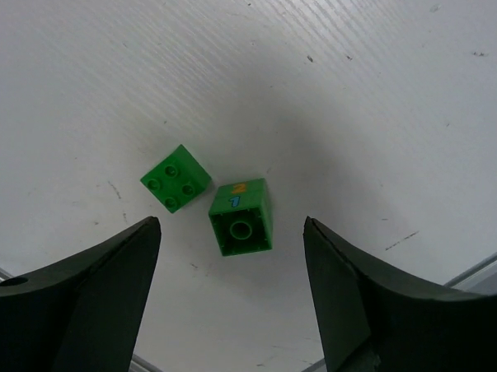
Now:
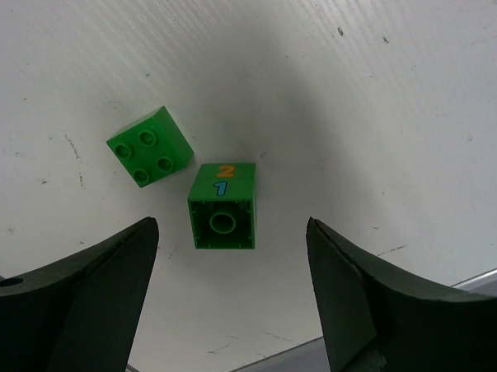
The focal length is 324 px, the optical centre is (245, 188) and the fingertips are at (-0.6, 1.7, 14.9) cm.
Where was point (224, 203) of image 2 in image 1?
[239, 213]
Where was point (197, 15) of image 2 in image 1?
[195, 69]
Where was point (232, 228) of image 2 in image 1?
[250, 233]
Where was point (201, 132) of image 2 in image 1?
[215, 161]
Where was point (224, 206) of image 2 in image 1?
[240, 216]
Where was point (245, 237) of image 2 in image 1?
[262, 240]
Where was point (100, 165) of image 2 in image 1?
[138, 202]
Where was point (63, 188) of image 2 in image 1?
[111, 226]
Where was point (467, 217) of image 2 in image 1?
[469, 196]
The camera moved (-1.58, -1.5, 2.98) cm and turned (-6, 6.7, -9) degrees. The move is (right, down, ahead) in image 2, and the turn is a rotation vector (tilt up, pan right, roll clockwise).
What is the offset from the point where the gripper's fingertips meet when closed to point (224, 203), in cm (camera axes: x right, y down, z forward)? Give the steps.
Match in image 1: (239, 213)
Lens distortion: small
Corrected for the turn = (239, 213) rotated by (6, -6.7, 9) degrees = (200, 175)
Shift in y = 175 − 203 = -28 px
Pixels from centre = 175 − 188 = -13 px
Depth = (focal length × move down − pixels from centre × move ahead) / shift = (324 × (-1.5) − (-13) × 2.98) / (-28) = (-486 − (-38.74)) / (-28) = -447.26 / (-28) = 16.0 cm
Right of the camera = (x − centre x) × depth / focal length = (224 − 245) × 16.0 / 324 = -1.0 cm
Down from the camera = (y − centre y) × depth / focal length = (203 − 188) × 16.0 / 324 = 0.7 cm
From the fingertips = (right, down, depth) − fingertips = (-1.0, 0.7, 16.0) − (-0.6, 1.7, 14.9) = (-0.4, -1.0, 1.1) cm
Is that point where the fingertips would close? maybe
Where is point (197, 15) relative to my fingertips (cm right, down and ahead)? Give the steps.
Match in image 1: (195, 69)
Lens distortion: small
Corrected for the turn = (195, 69) rotated by (6, -6.7, 9) degrees = (176, 16)
Shift in x = 176 − 197 = -21 px
Pixels from centre = 176 − 245 = -69 px
Depth = (focal length × move right − pixels from centre × move ahead) / shift = (324 × (-1.58) − (-69) × 2.98) / (-21) = (-511.92 − (-205.62)) / (-21) = -306.3 / (-21) = 14.6 cm
Right of the camera = (x − centre x) × depth / focal length = (197 − 245) × 14.6 / 324 = -2.2 cm
Down from the camera = (y − centre y) × depth / focal length = (15 − 188) × 14.6 / 324 = -7.8 cm
From the fingertips = (right, down, depth) − fingertips = (-2.2, -7.8, 14.6) − (-0.6, 1.7, 14.9) = (-1.6, -9.5, -0.3) cm
Is that point where the fingertips would close? no
